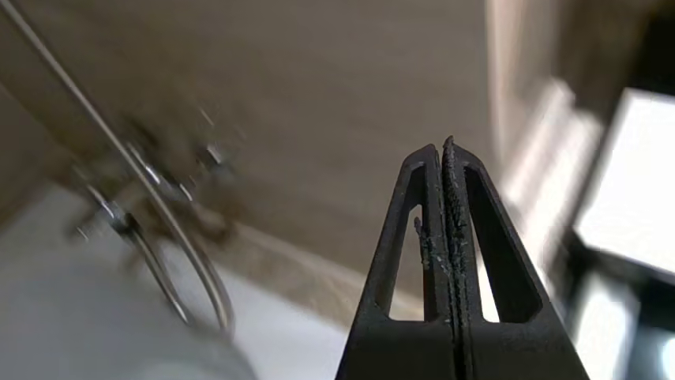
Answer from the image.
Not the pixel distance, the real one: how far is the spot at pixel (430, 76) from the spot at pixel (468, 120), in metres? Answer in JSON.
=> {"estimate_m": 0.041}
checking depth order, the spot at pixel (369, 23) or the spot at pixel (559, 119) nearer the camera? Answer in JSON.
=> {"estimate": "spot at pixel (369, 23)"}
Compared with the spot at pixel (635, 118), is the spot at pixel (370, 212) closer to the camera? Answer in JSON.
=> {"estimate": false}
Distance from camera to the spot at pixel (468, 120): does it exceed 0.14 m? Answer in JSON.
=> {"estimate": true}
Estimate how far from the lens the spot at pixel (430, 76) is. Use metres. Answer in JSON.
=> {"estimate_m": 0.311}
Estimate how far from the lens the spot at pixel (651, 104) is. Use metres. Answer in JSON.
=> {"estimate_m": 0.359}
